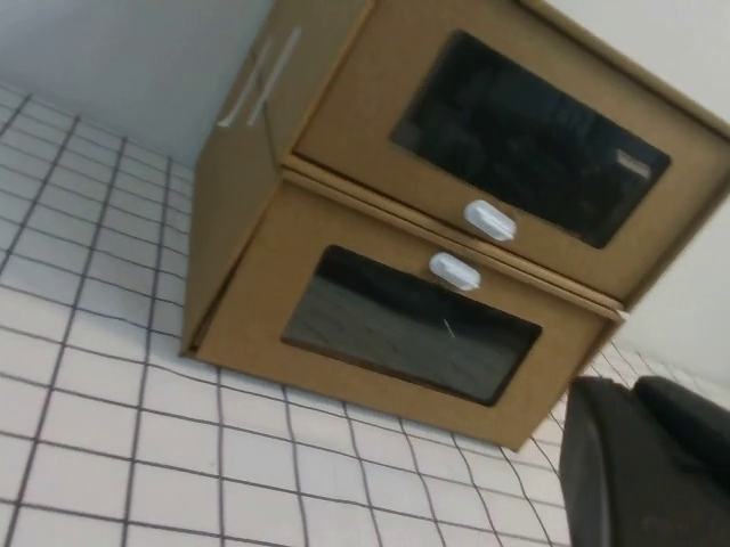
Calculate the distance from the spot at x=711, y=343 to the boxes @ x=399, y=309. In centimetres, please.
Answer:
about 72.5 cm
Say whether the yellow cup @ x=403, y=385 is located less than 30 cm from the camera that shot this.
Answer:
I can't spot any yellow cup.
